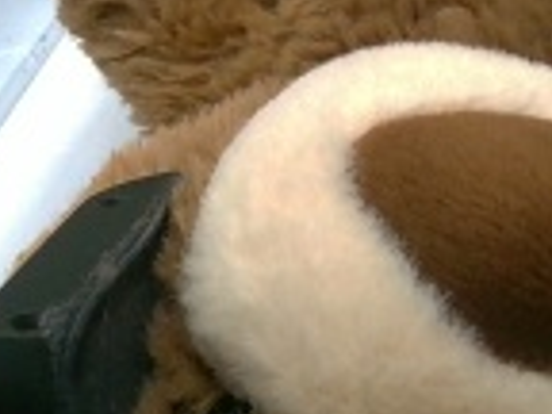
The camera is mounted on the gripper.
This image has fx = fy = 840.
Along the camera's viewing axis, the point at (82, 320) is 0.075 m out.
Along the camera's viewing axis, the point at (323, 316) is 0.079 m out.
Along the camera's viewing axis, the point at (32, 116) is 0.265 m out.
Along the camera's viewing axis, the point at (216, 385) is 0.085 m out.
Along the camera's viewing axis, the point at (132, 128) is 0.251 m out.
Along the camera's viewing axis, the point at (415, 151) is 0.085 m out.
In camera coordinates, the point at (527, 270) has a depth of 0.076 m.
